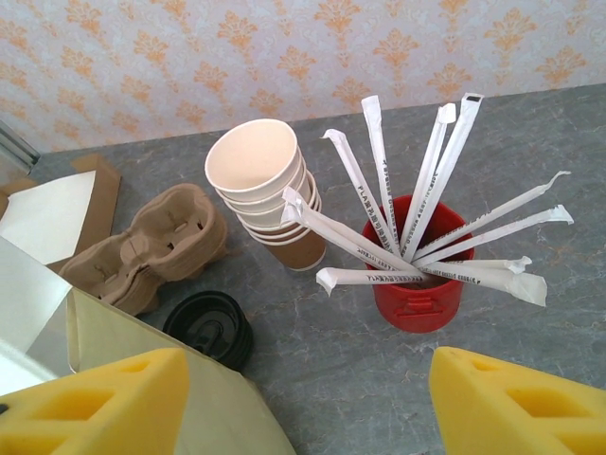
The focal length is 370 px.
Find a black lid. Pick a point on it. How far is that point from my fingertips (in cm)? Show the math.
Where the fingertips would meet: at (308, 363), depth ≈ 9.3 cm
Black lid: at (210, 327), depth ≈ 40.7 cm
Forward = object depth - fingertip depth = 40.7 - 9.3 = 31.4 cm
Right of the fingertips ≈ -10.6 cm
Down from the fingertips ≈ 7.8 cm
Distance = √(forward² + right² + down²) = √(31.4² + (-10.6)² + 7.8²) = 34.0 cm
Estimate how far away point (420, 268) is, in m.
0.356
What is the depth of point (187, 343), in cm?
40.1
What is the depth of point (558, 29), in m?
0.461
